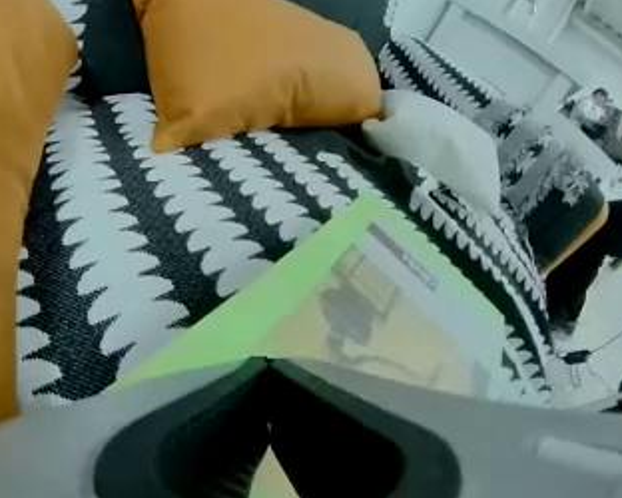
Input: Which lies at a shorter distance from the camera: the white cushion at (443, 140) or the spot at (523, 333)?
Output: The spot at (523, 333) is nearer.
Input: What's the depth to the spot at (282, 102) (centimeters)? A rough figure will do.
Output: It's about 29 centimeters away.
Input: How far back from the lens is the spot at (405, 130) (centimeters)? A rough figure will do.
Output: Looks like 40 centimeters.
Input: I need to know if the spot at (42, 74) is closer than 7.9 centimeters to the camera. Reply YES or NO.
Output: NO
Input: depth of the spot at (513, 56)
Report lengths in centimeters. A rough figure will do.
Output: About 77 centimeters.
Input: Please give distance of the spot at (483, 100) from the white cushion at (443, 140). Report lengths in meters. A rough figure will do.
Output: It comes to 0.23 meters.
